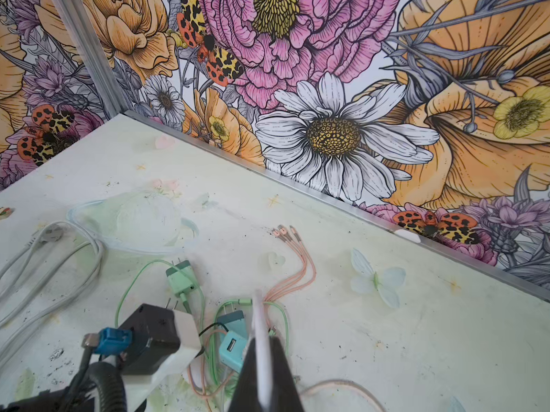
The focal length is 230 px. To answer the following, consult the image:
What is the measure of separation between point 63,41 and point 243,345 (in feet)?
2.447

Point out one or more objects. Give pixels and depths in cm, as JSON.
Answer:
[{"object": "teal charger", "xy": [232, 347], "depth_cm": 32.3}]

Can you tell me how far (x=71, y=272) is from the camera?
387mm

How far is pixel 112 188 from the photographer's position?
503 mm

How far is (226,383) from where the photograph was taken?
12.47 inches

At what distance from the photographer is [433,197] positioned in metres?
0.454

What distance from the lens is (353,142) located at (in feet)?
1.483

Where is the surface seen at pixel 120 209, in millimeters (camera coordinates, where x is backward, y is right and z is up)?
(-473, -328, -7)

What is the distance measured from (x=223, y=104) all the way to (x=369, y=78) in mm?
312

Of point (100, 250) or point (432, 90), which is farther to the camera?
point (100, 250)

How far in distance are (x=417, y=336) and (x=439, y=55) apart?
15.36 inches

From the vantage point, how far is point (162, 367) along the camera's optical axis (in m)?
0.147

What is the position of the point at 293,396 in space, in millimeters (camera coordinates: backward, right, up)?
(-61, 5, -49)

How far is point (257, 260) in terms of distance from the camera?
433 mm

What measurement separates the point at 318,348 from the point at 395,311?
15.2 centimetres

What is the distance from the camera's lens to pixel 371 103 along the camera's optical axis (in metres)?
0.395

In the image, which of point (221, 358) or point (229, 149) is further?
point (229, 149)

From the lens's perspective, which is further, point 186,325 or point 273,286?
point 273,286
